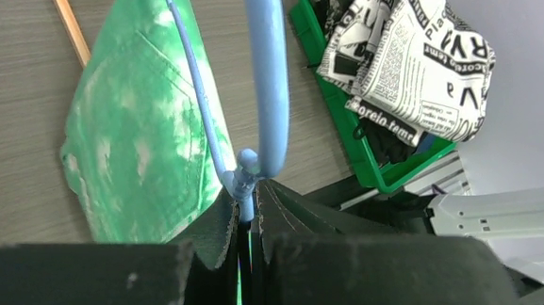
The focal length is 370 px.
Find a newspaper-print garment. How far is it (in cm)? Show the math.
Location: (412, 65)
Edges: (349, 8), (486, 99)
Size in pixels = √((486 - 349)² + (99 - 8)²) = 164 px
Real size ≈ 25.0 cm
Depth = focal length × real size / size in pixels = 370 × 25.0 / 164 = 56.4 cm
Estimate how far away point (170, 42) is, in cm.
24.4
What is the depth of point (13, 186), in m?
0.411
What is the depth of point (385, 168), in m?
0.656
